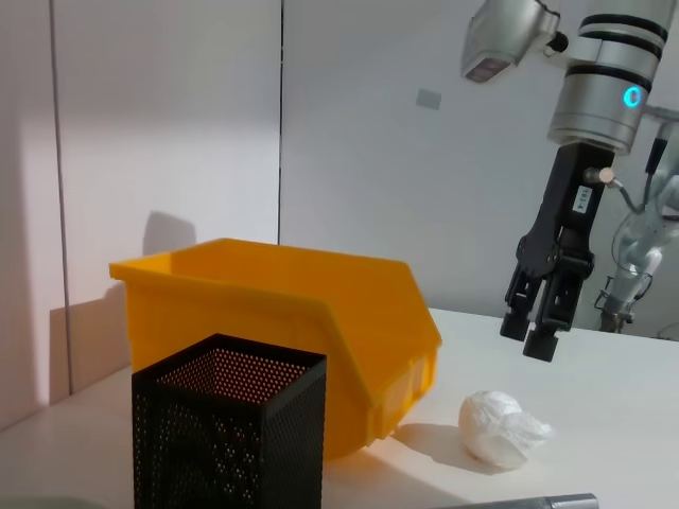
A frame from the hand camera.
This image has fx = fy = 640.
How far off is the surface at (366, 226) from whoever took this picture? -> 85.4 cm
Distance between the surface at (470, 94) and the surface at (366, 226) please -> 20.9 cm
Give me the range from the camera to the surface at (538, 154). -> 77.9 cm
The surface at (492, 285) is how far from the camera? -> 81.9 cm
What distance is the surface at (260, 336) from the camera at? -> 43.3 cm
